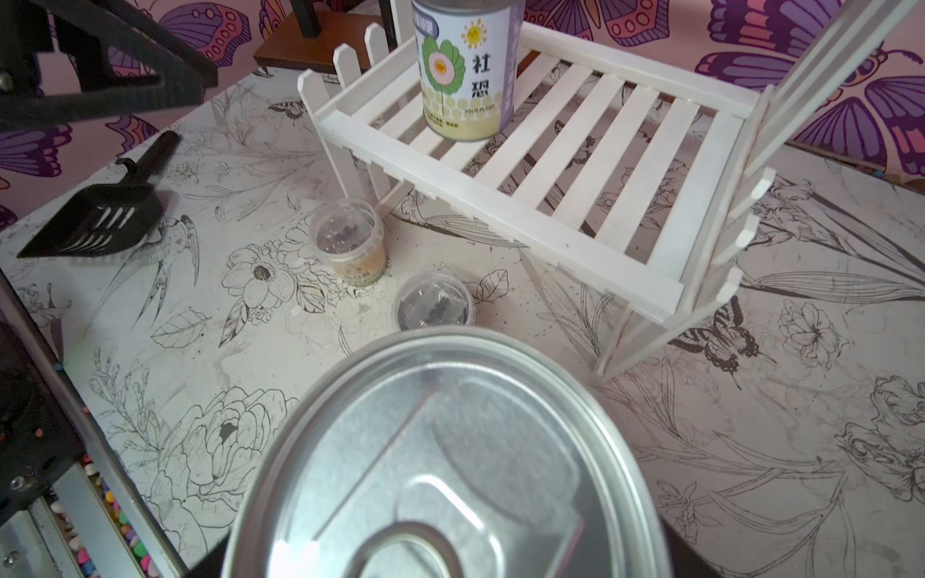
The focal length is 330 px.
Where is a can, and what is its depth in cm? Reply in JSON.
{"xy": [451, 462], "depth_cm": 6.2}
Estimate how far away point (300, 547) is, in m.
0.062
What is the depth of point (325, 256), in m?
0.293
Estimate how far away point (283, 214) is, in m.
0.406
